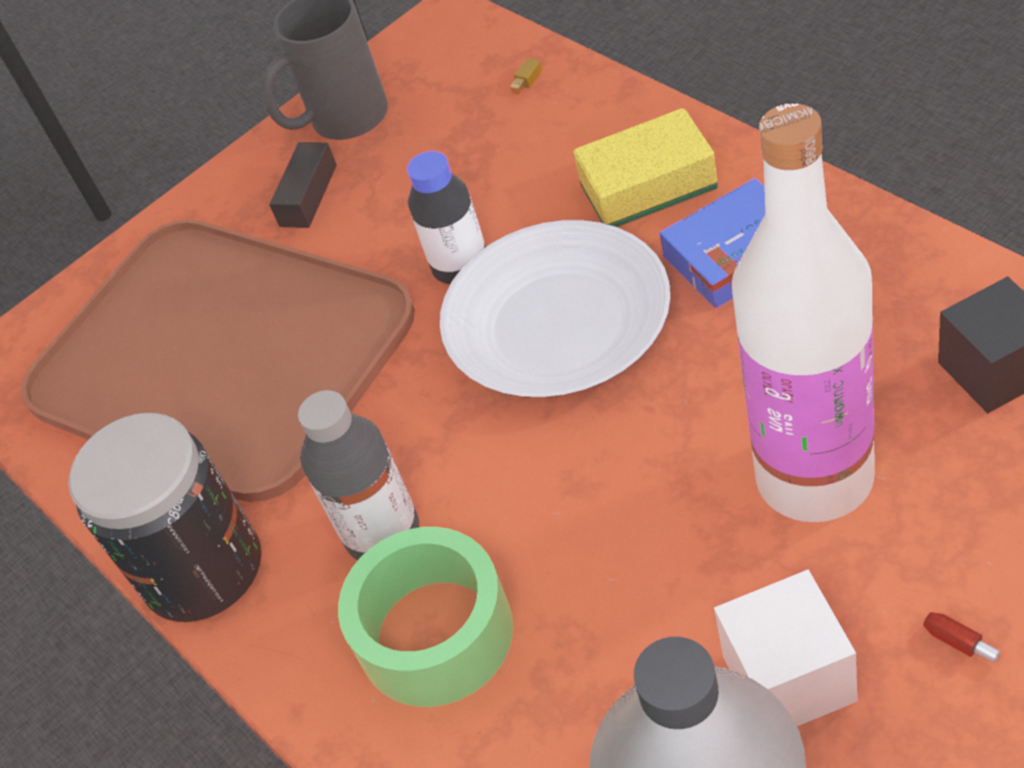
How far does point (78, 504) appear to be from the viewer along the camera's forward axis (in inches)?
34.84

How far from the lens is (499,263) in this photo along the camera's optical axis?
1098mm

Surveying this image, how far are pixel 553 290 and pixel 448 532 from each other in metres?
0.248

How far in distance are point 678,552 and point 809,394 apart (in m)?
0.160

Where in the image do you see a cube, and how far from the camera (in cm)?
(986, 344), 91.6 cm

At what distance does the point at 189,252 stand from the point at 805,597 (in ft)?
2.019

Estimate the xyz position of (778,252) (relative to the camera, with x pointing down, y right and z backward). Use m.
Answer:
(-0.069, 0.140, -0.763)

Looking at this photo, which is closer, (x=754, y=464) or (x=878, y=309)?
(x=754, y=464)

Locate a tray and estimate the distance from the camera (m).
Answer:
(221, 347), 1.120 m

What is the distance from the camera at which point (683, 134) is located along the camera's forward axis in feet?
3.654

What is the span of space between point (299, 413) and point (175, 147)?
1812 mm

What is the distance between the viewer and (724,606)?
32.69 inches

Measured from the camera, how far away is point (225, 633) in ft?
3.144

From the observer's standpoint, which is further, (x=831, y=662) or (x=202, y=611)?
(x=202, y=611)

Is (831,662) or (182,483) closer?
(831,662)

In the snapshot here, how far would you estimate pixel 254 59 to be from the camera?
2.696 meters

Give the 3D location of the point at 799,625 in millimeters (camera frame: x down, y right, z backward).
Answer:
(135, 161, -813)

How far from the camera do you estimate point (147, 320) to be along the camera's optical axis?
1.156m

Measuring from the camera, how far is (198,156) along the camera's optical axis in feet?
8.366
